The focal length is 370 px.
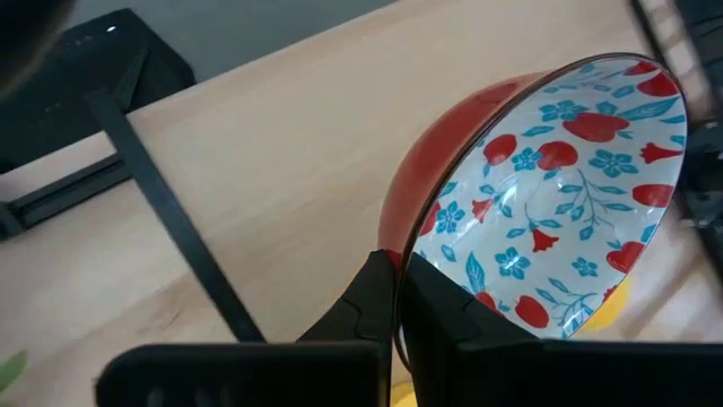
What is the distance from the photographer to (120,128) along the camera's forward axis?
0.164m

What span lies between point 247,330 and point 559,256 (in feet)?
0.483

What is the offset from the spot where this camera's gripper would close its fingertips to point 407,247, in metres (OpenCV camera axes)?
(0.001, -0.009, -0.019)

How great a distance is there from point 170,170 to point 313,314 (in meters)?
0.110

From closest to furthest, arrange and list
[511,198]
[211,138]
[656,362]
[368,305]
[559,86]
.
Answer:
[656,362]
[368,305]
[559,86]
[511,198]
[211,138]

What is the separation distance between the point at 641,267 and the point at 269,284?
0.542 m

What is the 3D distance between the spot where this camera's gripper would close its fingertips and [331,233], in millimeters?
111

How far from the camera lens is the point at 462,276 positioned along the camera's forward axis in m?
0.153

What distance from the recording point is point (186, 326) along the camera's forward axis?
0.320 metres

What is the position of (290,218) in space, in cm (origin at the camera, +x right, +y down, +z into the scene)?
(-4.2, 0.7, 21.0)

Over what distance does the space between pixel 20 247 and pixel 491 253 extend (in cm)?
34.8

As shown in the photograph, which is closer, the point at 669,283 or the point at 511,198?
the point at 511,198

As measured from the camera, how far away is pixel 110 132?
0.531 feet

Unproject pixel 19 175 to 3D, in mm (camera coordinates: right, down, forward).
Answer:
(-273, -25, 288)

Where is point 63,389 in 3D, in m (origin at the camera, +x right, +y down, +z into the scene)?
(-0.239, 0.145, 0.288)

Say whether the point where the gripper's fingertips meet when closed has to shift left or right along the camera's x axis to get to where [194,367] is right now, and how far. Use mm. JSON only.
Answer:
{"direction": "left", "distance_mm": 27}

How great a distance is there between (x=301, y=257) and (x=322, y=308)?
0.032 m

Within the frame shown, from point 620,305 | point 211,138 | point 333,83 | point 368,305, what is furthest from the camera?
point 620,305

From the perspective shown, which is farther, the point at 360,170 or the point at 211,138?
the point at 360,170

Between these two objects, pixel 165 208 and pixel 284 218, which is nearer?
pixel 165 208

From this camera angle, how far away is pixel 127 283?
307 mm

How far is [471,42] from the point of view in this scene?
0.259 metres

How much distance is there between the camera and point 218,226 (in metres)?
0.196

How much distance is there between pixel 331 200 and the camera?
21.8cm

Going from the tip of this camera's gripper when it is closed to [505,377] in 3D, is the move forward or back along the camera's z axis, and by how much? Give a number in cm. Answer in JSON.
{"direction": "back", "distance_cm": 6.6}

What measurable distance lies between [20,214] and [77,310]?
0.086 metres

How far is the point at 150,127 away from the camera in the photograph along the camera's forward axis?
18.7 cm
